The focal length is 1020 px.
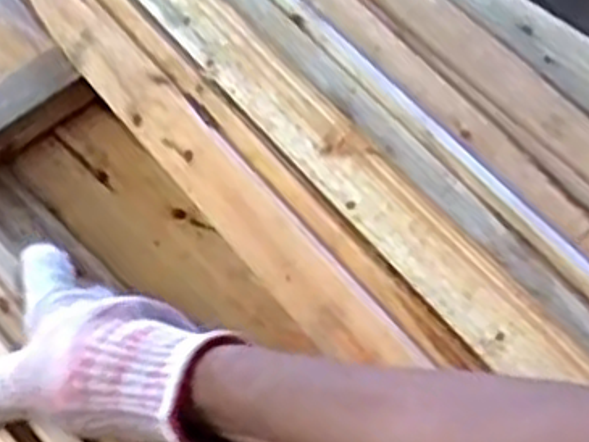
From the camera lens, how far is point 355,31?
71.5cm

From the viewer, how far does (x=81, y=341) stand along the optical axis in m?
0.45

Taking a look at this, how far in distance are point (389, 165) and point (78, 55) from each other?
253 millimetres

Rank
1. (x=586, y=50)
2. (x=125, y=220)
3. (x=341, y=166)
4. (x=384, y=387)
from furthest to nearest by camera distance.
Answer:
1. (x=586, y=50)
2. (x=125, y=220)
3. (x=341, y=166)
4. (x=384, y=387)

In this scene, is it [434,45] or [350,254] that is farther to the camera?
[434,45]

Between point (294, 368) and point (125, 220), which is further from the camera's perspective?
point (125, 220)

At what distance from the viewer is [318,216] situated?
1.989 ft

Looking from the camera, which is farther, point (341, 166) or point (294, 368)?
point (341, 166)

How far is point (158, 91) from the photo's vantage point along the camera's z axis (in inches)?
26.53

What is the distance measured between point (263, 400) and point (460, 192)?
0.25 metres

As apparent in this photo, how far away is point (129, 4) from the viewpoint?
0.72m

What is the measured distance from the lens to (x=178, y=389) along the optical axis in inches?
16.49

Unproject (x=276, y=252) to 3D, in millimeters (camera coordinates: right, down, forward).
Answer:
(-11, 19, 607)

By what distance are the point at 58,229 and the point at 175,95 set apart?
119 millimetres

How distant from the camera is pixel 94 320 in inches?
18.14

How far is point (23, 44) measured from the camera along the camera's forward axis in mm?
784

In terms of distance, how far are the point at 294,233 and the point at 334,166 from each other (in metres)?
0.05

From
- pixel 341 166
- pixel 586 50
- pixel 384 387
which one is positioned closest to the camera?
pixel 384 387

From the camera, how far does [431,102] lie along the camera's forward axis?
2.213ft

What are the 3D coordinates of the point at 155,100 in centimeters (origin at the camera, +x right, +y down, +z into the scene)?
(-9.1, -7.9, 67.3)

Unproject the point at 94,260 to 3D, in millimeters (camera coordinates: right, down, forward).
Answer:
(-131, 26, 668)

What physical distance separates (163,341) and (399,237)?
0.18m

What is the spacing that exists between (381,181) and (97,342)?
21.9cm
